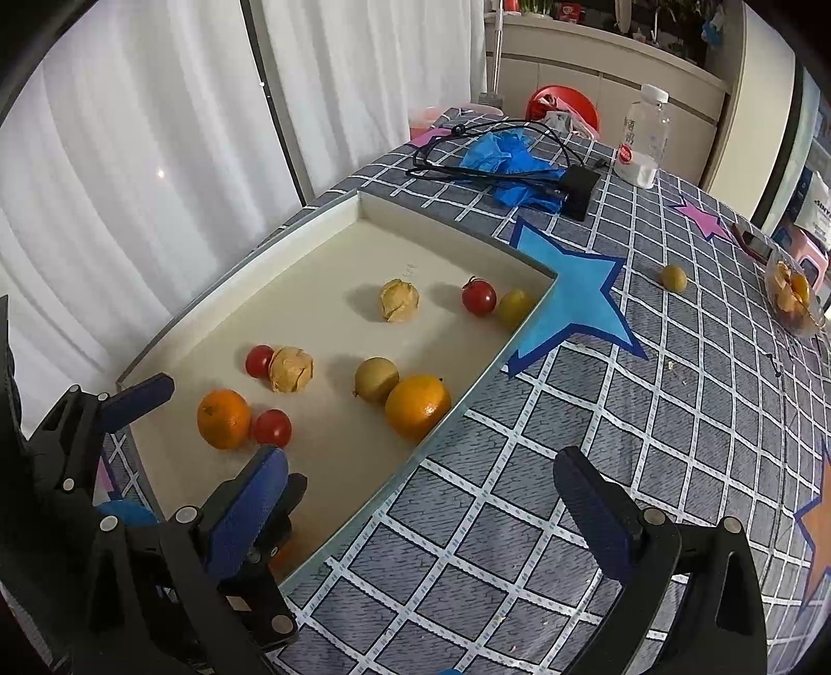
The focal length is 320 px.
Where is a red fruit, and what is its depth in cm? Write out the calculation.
Location: (477, 294)
Edge pixels: (465, 285), (493, 309)
Size in the image = sqrt((493 - 465)**2 + (309 - 285)**2) = 37 px
Actual size ~ 2.5 cm
Depth = focal length * actual size / size in the image = 320 * 2.5 / 37 = 21.6 cm
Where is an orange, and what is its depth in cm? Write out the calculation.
Location: (419, 399)
Edge pixels: (393, 429), (439, 379)
Size in the image = sqrt((439 - 393)**2 + (429 - 379)**2) = 68 px
Actual size ~ 3.5 cm
Depth = focal length * actual size / size in the image = 320 * 3.5 / 68 = 16.5 cm
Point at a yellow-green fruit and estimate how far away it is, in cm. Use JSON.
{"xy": [673, 277], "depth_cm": 21.4}
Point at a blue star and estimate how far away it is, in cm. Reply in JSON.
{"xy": [578, 303], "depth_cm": 22.2}
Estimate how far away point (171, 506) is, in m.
0.15
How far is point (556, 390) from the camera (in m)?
0.19
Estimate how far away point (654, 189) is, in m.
0.34
